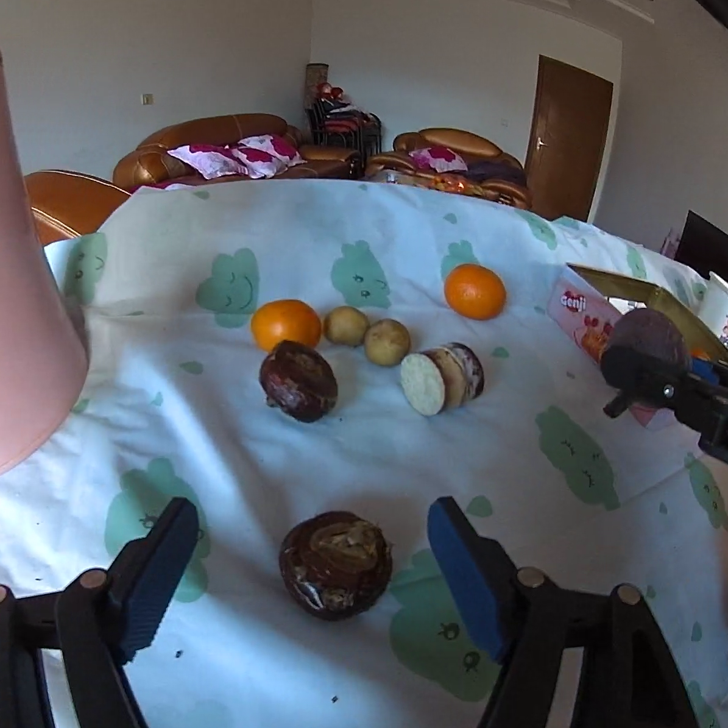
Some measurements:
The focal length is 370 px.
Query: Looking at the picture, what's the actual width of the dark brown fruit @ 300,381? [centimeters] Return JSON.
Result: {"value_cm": 3.7}
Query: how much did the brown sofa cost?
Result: Can't tell the price from a photo.
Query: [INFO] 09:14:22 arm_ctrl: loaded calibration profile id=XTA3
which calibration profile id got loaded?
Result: The loaded profile id is XTA3.
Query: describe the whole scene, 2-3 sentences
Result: Two black gripper fingers with blue pads reach over a white cloth printed with smiling green cloud shapes, where orange fruits, small tan round items and dark brown round items are laid out. A second gripper at the right holds a dark round object near a pink box, and a large pink object stands at the left edge. Behind are brown leather sofas with pink and white cushions, stacked chairs and a brown door.
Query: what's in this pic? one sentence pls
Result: A wrist-camera view of a robot gripper over a cloth with a green cloud pattern, with assorted fruit and root-vegetable-like items on it and a living room behind.
